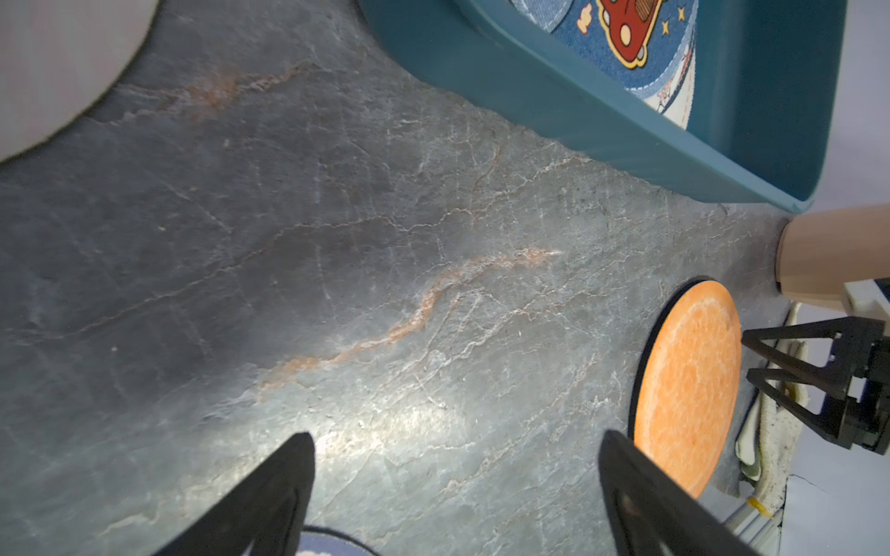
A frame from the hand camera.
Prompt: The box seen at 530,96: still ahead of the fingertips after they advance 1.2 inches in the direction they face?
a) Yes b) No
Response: a

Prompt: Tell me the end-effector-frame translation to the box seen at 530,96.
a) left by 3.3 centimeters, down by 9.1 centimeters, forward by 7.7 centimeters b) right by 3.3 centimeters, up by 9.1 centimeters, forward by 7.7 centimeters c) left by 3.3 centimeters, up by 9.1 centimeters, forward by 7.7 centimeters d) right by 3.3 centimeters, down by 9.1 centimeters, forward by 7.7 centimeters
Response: b

